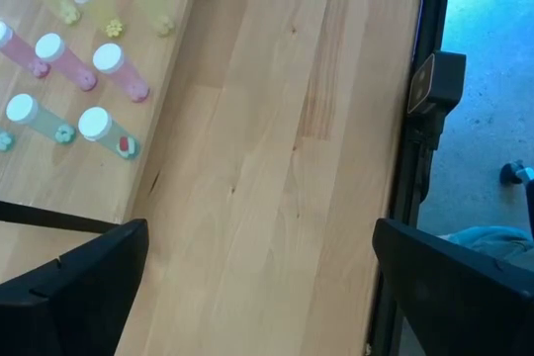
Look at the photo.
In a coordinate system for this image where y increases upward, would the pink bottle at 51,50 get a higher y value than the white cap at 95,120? Yes
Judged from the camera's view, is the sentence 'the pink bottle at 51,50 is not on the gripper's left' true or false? False
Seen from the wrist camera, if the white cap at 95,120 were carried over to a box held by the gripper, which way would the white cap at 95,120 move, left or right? Right
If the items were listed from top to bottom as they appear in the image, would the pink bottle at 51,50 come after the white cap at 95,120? No
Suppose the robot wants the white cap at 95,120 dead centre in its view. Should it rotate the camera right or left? Left
